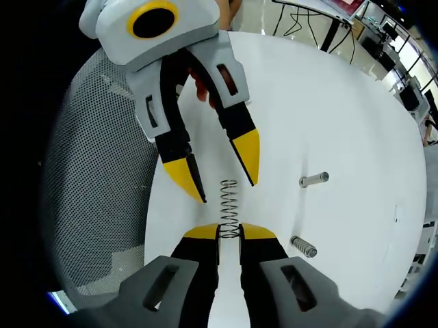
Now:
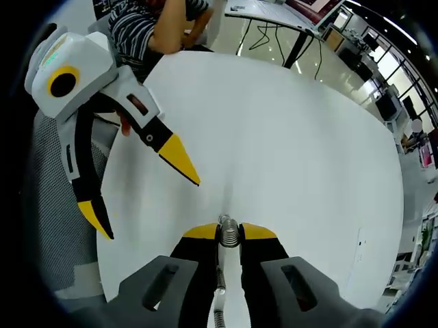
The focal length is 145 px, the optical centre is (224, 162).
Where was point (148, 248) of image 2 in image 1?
[224, 221]
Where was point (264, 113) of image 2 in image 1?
[325, 93]
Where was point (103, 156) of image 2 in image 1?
hidden
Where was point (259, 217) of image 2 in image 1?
[332, 184]
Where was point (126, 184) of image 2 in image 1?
[198, 150]
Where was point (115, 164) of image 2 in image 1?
hidden
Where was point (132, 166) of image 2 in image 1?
[206, 130]
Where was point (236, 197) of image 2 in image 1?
[314, 163]
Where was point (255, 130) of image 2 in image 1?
[321, 105]
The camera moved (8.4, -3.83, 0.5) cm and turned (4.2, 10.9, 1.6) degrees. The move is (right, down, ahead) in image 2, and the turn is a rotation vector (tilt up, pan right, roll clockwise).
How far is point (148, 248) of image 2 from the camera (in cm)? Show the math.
In image 1: (224, 221)
Lens distortion: too large to triangulate
Estimated depth ≈ 17.1 cm
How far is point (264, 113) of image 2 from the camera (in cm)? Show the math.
In image 1: (325, 93)
Lens distortion: too large to triangulate
Estimated depth ≈ 26.9 cm
